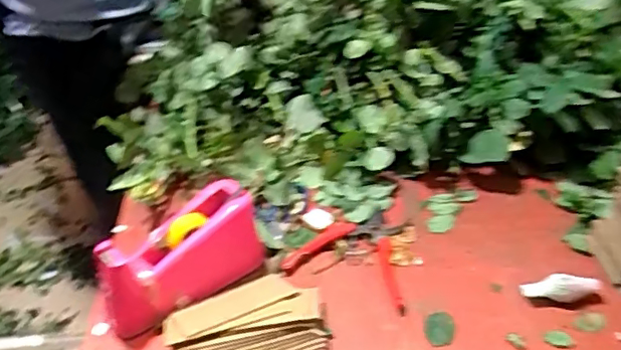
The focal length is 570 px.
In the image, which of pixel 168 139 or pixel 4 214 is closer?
pixel 168 139

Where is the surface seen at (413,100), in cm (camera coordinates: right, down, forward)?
(15.7, -11.5, 86.8)

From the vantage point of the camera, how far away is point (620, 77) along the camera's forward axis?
75.7 centimetres

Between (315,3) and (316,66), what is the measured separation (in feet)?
0.460

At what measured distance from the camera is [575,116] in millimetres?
770

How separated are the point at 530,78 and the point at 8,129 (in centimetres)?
204.6

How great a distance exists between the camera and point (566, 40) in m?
0.834

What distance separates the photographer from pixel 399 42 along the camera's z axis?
0.911m

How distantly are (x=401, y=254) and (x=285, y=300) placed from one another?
0.178m

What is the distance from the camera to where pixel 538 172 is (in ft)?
2.809

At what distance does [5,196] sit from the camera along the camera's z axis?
2.067m

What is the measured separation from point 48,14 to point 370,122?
70.4 cm

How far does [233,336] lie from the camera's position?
0.600m

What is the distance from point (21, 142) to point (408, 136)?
192.3cm

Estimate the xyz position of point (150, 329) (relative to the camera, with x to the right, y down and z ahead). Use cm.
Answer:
(-18.7, 17.9, 66.0)

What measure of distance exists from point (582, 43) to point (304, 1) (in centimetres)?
47.7

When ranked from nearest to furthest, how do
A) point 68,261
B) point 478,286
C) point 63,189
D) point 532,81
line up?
1. point 478,286
2. point 532,81
3. point 68,261
4. point 63,189

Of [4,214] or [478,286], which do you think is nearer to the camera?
[478,286]

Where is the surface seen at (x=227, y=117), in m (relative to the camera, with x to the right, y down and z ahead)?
(-0.137, -0.096, 0.935)

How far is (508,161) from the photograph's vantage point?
856 millimetres

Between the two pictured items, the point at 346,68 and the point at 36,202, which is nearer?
the point at 346,68

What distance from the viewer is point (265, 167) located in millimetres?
861

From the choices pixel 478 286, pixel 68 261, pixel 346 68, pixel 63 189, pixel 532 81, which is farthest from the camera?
pixel 63 189
